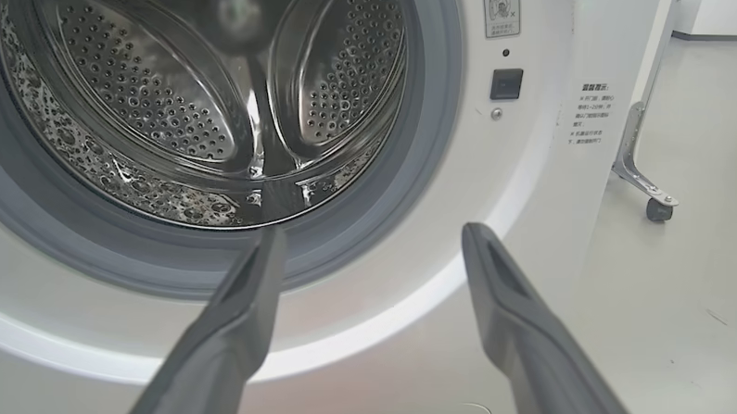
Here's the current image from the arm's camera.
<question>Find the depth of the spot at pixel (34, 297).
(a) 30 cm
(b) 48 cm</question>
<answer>a</answer>
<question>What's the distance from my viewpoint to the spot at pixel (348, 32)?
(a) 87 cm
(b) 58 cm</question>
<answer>b</answer>
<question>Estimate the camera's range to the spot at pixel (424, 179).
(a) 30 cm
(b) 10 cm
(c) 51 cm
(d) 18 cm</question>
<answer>a</answer>
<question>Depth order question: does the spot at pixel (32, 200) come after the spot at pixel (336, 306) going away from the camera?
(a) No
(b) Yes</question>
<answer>a</answer>
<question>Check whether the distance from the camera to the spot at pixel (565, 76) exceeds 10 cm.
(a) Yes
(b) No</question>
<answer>a</answer>
